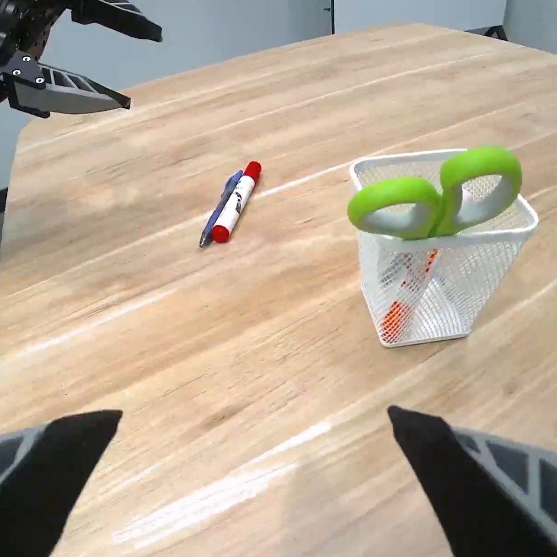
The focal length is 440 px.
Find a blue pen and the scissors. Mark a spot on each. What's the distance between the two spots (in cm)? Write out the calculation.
Blue pen: pixel (206, 239), depth ≈ 43.4 cm
Scissors: pixel (438, 213), depth ≈ 20.9 cm
Difference across the image ≈ 13.5 cm
Depth difference = 43.4 − 20.9 = 22.5 cm
Straight-line distance = √(difference across the image² + depth difference²) = √(13.5² + 22.5²) = 26.2 cm
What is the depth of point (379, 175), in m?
0.312
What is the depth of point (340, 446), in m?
0.274
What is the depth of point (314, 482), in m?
0.260
